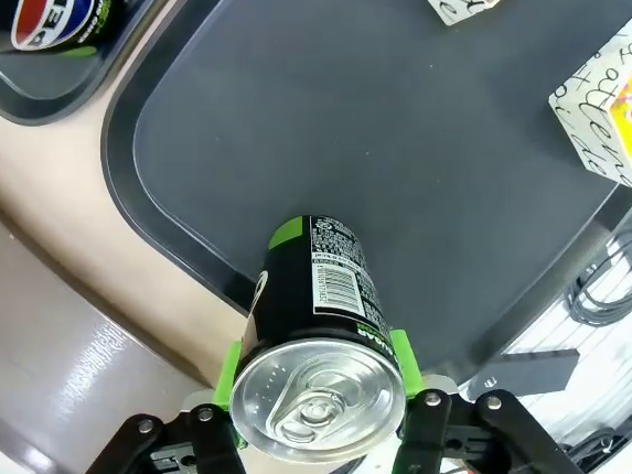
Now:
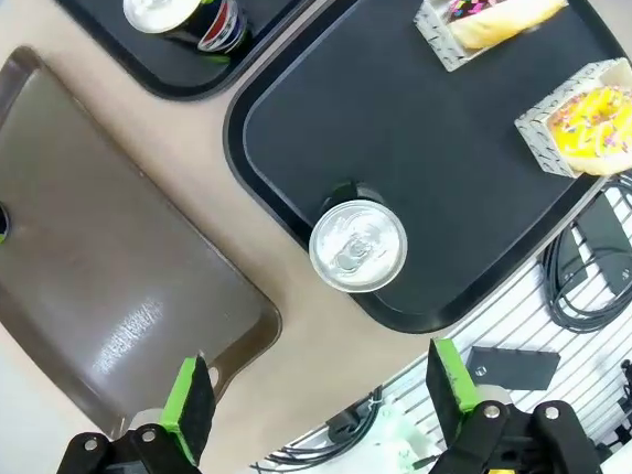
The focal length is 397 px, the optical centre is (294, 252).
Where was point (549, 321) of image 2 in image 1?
[567, 317]
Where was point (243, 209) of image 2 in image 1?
[156, 264]
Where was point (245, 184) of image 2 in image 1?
[148, 233]
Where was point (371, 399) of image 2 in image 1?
hidden
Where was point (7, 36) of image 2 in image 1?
out of view
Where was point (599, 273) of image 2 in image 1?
[622, 258]
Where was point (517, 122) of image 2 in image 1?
[553, 101]
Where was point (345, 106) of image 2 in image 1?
[284, 94]
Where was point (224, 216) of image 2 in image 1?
[133, 274]
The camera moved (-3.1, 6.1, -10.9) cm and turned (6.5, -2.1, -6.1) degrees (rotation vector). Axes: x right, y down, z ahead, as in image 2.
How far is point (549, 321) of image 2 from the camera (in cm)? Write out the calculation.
Match in image 1: (567, 317)
Lens distortion: too large to triangulate
Depth ≈ 48.9 cm
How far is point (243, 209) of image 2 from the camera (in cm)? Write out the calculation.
Match in image 1: (156, 264)
Lens distortion: small
Corrected for the turn = (156, 264) rotated by (-6.5, 2.1, 6.1) degrees = (168, 295)
Parallax in y = 295 - 209 = 86 px
Pixels from centre = 295 - 252 = 43 px
Depth = (focal length · move down - pixels from centre · move ahead) / parallax = (397 · 6.1 - 43 · (-10.9)) / 86 = (2421.7 - (-468.7)) / 86 = 2890.4 / 86 = 33.6 cm
